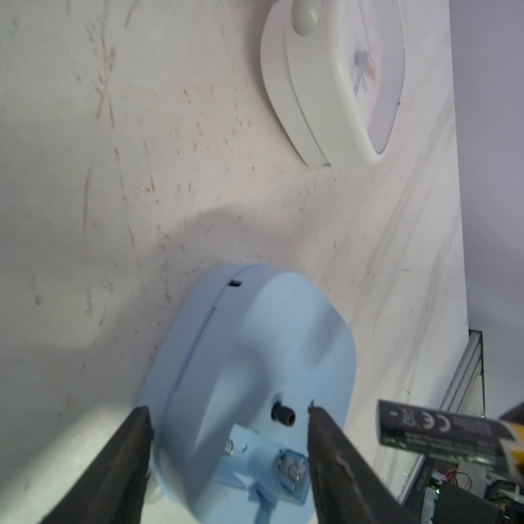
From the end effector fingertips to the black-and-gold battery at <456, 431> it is 7.1 centimeters.
